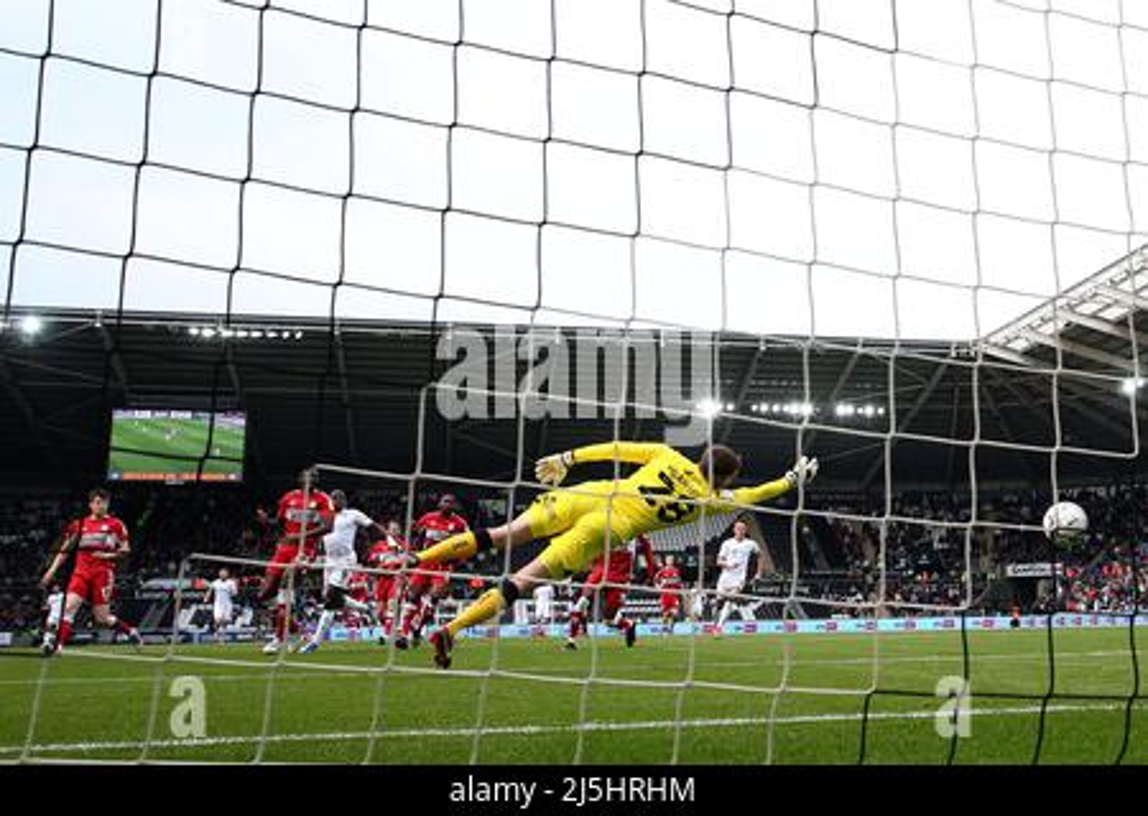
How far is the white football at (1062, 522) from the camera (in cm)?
742.6
